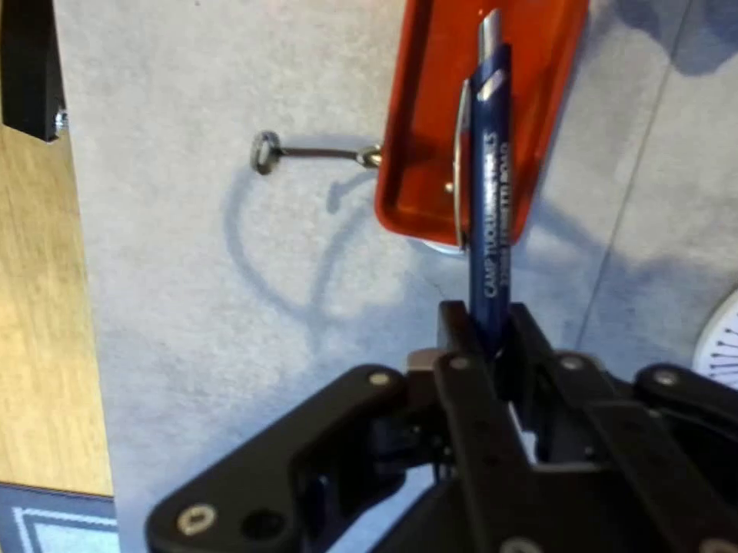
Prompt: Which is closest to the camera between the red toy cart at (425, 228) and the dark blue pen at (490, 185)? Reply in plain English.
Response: The dark blue pen is the nearer one.

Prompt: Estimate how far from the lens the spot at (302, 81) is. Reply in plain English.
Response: 8.5 inches, roughly.

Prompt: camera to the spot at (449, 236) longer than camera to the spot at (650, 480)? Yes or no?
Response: Yes.

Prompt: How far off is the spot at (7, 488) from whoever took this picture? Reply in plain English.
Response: About 59.6 inches from the camera.

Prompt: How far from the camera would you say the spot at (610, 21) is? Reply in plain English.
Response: I'd say 7.8 inches.

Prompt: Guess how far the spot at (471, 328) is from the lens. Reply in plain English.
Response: Close to 5.9 inches.

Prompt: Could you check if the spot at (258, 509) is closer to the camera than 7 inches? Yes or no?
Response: Yes.

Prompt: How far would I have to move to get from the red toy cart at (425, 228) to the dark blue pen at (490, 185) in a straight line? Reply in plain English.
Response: ~2.2 inches

